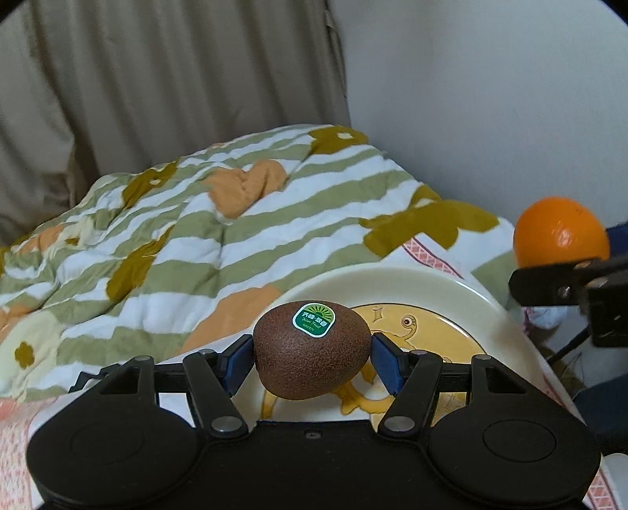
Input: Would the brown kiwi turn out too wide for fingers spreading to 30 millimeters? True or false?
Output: true
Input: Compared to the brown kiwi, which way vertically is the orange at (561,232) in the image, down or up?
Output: up
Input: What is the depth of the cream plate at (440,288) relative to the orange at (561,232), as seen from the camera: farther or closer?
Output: farther
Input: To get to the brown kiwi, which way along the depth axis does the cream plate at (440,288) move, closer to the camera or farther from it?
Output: closer
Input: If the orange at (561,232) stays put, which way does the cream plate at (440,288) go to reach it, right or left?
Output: right
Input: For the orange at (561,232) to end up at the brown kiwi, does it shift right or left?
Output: left
